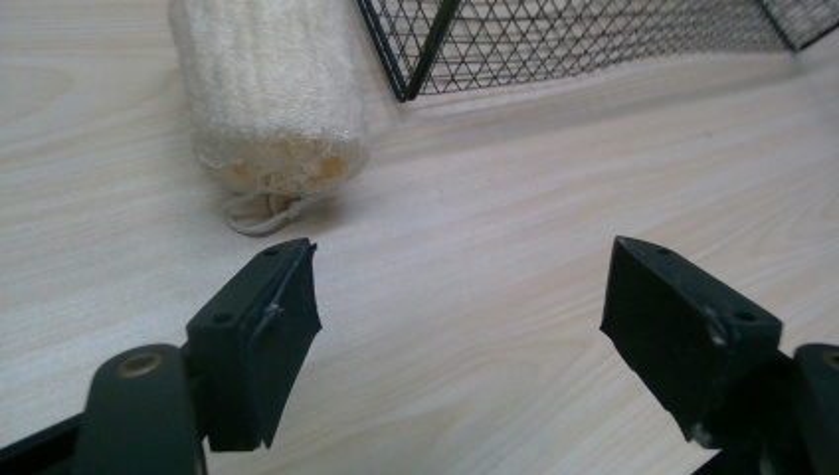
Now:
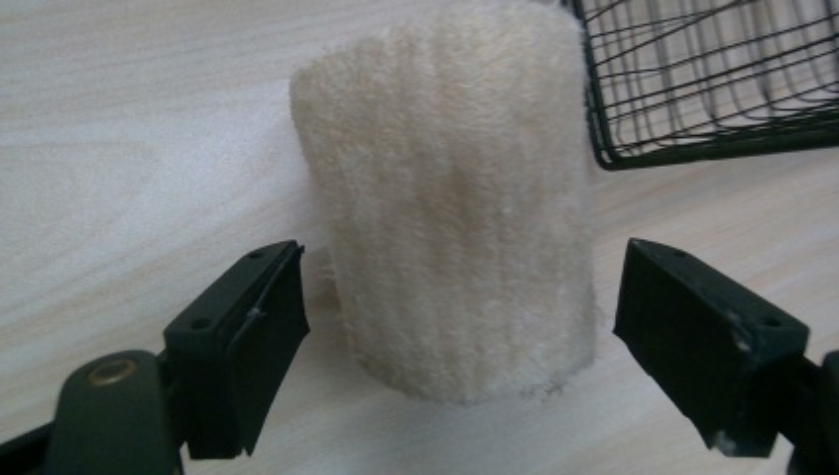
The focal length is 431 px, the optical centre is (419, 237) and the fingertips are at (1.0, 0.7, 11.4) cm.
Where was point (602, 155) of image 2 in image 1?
[395, 82]
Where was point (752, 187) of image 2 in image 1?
[527, 135]
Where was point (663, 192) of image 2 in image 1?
[459, 133]
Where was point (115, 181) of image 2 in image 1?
[36, 91]
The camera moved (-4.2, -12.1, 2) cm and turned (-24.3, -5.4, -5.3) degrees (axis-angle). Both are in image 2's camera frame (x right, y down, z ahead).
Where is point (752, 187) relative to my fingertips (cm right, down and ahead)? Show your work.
Match in image 1: (527, 135)
Lens distortion: small
Without the rotation = (527, 135) rotated by (24.3, 5.4, 5.3) degrees = (624, -86)
Parallax in y = -86 - 187 = -273 px
Pixels from centre = -86 - 237 = -323 px
Depth = (focal length * move down - pixels from centre * move ahead) / parallax = (431 * (-12.1) - (-323) * 2) / (-273) = (-5215.1 - (-646)) / (-273) = -4569.1 / (-273) = 16.7 cm
Right of the camera ≈ 13.1 cm
Down from the camera ≈ -2.0 cm
Offset = (right, down, depth) - fingertips = (13.1, -2.0, 16.7) - (1.0, 0.7, 11.4) = (12.1, -2.7, 5.3) cm
Between the fingers? no
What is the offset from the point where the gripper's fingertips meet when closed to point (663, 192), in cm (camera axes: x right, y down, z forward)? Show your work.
Match in image 1: (459, 133)
Lens distortion: small
Without the rotation = (459, 133) rotated by (24.3, 5.4, 5.3) degrees = (537, -94)
Parallax in y = -94 - 192 = -286 px
Pixels from centre = -94 - 237 = -331 px
Depth = (focal length * move down - pixels from centre * move ahead) / parallax = (431 * (-12.1) - (-331) * 2) / (-286) = (-5215.1 - (-662)) / (-286) = -4553.1 / (-286) = 15.9 cm
Right of the camera = (x - centre x) * depth / focal length = (663 - 419) * 15.9 / 431 = 9.0 cm
Down from the camera = (y - centre y) * depth / focal length = (192 - 237) * 15.9 / 431 = -1.7 cm
Offset = (right, down, depth) - fingertips = (9.0, -1.7, 15.9) - (1.0, 0.7, 11.4) = (8.0, -2.4, 4.5) cm
Between the fingers? no
